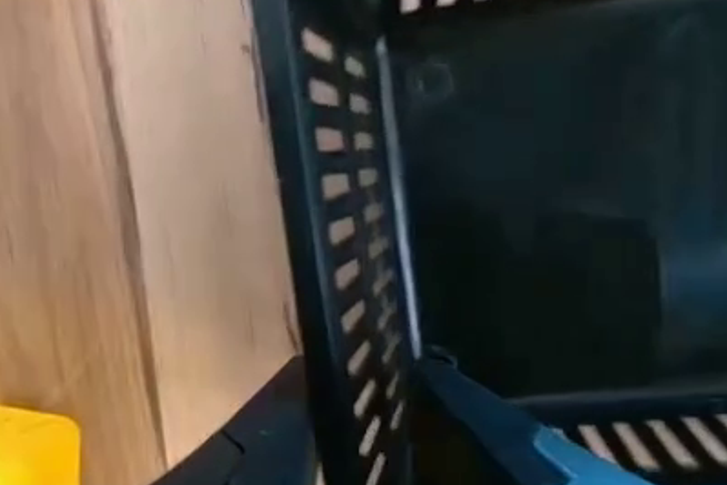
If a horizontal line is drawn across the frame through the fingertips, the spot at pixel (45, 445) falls below it.
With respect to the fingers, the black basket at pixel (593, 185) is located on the right.
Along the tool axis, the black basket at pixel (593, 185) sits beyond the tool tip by 3.1 centimeters.
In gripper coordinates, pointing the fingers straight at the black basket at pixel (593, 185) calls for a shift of 5.0 centimeters right and 2.9 centimeters up.
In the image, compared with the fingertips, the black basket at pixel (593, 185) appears higher.
